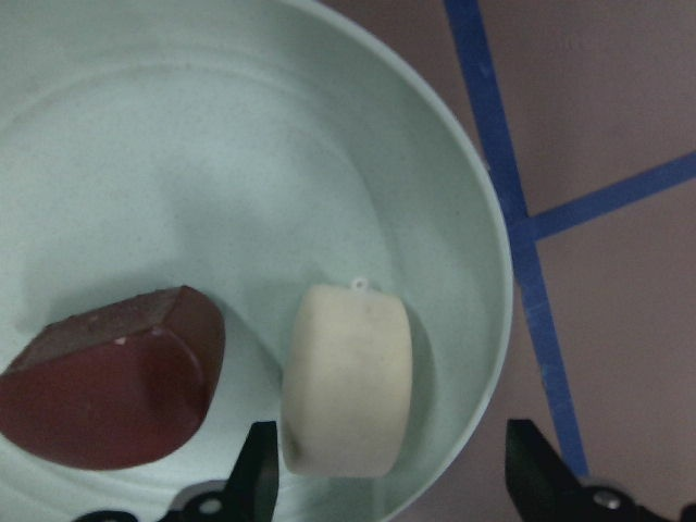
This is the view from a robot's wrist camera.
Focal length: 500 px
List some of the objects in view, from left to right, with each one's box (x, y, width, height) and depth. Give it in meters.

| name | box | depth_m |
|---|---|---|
| dark red block | [0, 286, 225, 184] | 0.126 |
| white bowl | [0, 0, 512, 522] | 0.143 |
| blue tape | [445, 0, 143, 475] | 0.141 |
| blue tape | [531, 152, 165, 87] | 0.169 |

